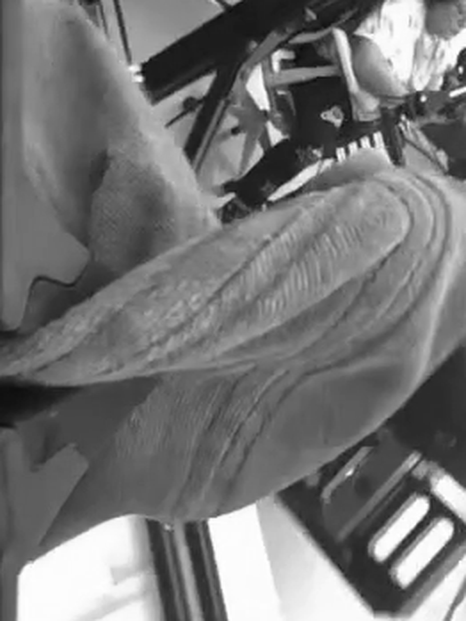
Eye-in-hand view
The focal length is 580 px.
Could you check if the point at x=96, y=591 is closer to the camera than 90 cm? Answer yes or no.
yes
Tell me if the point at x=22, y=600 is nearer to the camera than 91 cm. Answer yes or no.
yes
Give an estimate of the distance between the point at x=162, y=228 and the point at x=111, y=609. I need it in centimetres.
52.0
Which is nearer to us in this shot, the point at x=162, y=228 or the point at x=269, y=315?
point at x=269, y=315
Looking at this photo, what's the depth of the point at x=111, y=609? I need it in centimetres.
53.2
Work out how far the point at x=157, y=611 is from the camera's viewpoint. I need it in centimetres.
57.8
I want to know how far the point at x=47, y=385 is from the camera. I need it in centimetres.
7.4
